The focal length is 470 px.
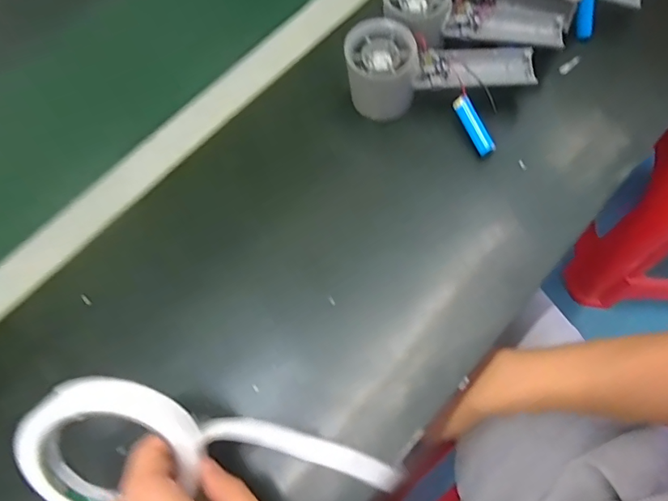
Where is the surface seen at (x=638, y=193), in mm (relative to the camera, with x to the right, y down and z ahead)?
(544, -102, 775)

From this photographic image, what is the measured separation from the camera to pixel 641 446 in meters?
0.365

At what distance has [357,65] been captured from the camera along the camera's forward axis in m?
0.388

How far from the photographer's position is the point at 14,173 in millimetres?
530

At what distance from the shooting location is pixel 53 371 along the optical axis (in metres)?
0.376

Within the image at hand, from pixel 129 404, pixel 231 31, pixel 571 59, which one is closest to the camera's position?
pixel 129 404

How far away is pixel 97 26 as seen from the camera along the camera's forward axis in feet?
1.844

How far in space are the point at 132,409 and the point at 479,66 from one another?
1.246ft

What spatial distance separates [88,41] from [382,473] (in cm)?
53.8

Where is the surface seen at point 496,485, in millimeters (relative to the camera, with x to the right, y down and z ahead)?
(172, 247, 449)

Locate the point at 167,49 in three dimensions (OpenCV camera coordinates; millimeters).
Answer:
(-181, -222, 582)

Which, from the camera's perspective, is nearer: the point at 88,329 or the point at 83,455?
the point at 83,455

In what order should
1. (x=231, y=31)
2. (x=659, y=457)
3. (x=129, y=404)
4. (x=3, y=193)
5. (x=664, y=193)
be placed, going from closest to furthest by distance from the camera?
(x=129, y=404) < (x=659, y=457) < (x=3, y=193) < (x=231, y=31) < (x=664, y=193)

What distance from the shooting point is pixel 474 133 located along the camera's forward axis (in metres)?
0.397

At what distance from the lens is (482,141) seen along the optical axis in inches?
15.52

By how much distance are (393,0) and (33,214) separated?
42.6 cm

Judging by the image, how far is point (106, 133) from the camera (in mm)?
575

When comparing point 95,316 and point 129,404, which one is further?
point 95,316

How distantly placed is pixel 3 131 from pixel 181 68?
0.189m

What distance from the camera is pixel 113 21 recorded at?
565 mm

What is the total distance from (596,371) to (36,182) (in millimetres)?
579

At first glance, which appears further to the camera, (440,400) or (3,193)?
(3,193)

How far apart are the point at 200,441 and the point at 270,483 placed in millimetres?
80
